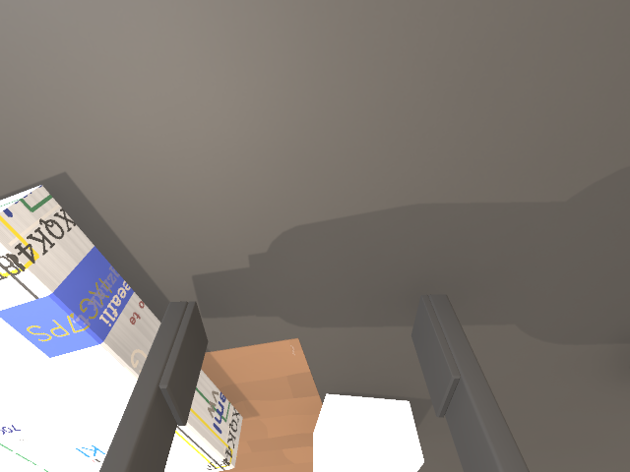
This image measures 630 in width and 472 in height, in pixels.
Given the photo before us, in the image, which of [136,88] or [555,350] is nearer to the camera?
[136,88]

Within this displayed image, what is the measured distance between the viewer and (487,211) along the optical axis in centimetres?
10.2

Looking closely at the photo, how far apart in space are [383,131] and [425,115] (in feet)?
0.036

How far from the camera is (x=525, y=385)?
15.1 centimetres

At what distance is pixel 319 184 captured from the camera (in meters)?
0.096

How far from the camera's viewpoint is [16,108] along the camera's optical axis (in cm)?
8.4

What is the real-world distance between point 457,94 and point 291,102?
4.0 centimetres

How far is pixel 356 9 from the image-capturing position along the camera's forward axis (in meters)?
0.074

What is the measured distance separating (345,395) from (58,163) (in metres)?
0.135

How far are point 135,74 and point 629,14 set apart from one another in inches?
4.34

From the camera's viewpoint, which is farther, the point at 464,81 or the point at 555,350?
the point at 555,350

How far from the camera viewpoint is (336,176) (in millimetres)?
95

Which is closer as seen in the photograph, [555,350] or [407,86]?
[407,86]

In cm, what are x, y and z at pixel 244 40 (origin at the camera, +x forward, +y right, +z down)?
(7.7, -1.6, -4.3)

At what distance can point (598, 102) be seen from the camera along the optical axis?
0.085 m

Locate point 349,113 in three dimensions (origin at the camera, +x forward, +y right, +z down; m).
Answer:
(0.086, 0.009, -0.030)

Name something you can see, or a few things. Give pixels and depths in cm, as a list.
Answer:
- block (365,436): 13.9 cm

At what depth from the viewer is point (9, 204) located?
8.7 centimetres
